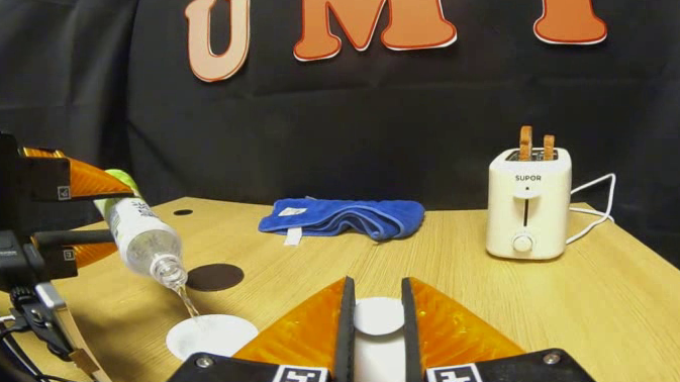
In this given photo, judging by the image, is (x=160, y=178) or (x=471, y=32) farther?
(x=160, y=178)

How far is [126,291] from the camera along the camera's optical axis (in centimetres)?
38.6

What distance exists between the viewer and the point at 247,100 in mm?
742

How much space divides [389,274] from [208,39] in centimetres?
78.7

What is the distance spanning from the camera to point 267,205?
0.839m

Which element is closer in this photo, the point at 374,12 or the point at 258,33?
the point at 374,12

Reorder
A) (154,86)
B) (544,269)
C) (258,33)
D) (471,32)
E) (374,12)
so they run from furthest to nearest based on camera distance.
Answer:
(154,86), (258,33), (374,12), (471,32), (544,269)

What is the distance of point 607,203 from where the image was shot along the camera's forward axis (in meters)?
0.442

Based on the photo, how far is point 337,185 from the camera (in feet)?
2.377

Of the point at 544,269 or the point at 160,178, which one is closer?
the point at 544,269

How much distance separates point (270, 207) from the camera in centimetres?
81.9

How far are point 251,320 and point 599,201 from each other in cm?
61.3

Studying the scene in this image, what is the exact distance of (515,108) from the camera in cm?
48.7

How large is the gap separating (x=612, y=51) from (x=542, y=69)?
0.144 metres

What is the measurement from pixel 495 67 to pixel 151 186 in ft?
3.720

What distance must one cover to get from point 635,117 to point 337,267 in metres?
0.577

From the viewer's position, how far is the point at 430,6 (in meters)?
0.478

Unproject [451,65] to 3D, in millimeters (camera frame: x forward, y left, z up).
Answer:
(511, -198, 252)

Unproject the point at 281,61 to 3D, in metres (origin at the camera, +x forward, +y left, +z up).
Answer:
(0.667, 0.140, 0.326)

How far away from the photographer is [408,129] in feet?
1.975

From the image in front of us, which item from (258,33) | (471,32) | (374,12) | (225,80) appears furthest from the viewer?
(225,80)

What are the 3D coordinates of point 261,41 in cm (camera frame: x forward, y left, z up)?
(66.9, 19.7, 38.8)

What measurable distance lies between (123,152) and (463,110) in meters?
1.072
